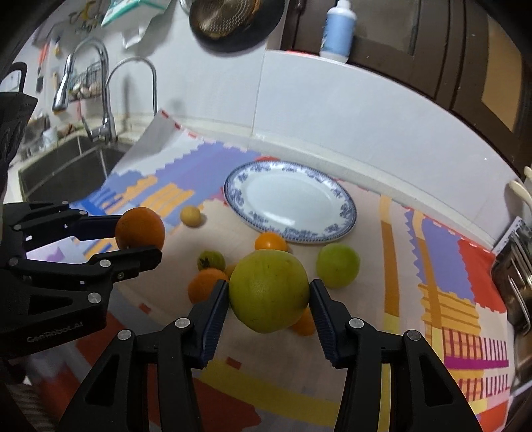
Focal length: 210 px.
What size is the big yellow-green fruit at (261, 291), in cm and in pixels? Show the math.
Real span ≈ 4.5 cm
Edges: (230, 299), (307, 280)
Span in the image = sqrt((307 - 230)^2 + (299 - 280)^2) = 79 px
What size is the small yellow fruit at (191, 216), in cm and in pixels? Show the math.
Real span ≈ 2.7 cm
Edges: (191, 205), (191, 226)
Span in the image = 226 - 205 = 21 px
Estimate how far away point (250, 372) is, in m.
0.141
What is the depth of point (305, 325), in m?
0.161
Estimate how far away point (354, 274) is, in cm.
19.5
